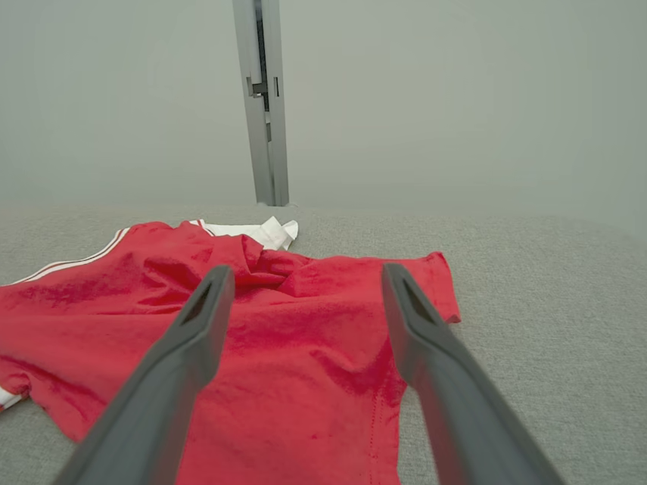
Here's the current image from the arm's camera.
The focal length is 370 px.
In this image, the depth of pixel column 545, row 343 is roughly 11.6 in.
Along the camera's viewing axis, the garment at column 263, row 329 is 9.8 in out.
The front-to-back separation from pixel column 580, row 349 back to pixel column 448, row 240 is 5.5 in.
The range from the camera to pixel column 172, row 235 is 14.8 in.
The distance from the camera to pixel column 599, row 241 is 17.6 in.
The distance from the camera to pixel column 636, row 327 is 12.4 in.
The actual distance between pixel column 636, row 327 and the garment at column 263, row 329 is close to 11.9 in.
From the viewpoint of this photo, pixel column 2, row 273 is 14.4 in away.
